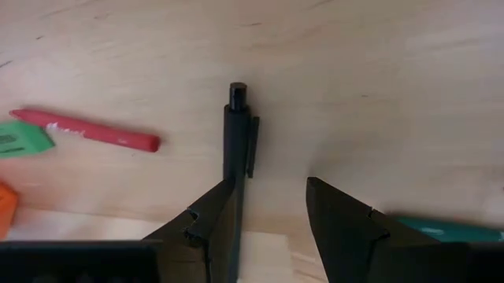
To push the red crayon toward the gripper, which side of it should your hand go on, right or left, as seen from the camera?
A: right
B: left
B: left
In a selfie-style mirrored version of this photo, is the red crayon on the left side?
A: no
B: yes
A: no
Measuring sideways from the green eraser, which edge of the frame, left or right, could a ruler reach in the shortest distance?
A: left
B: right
A: left
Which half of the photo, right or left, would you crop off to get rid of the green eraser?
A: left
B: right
A: left
